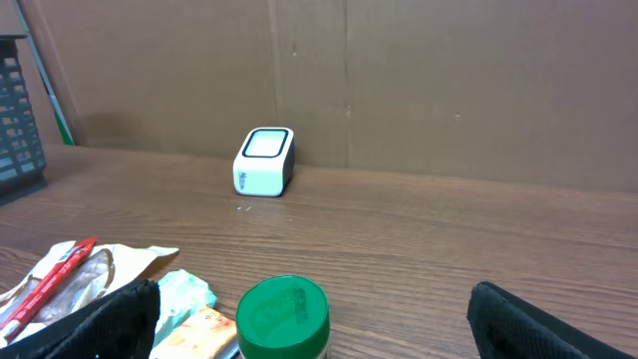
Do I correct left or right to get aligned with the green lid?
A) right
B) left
B)
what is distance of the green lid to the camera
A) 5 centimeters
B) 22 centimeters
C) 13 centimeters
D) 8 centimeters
B)
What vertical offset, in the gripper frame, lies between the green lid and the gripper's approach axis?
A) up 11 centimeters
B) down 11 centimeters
B)
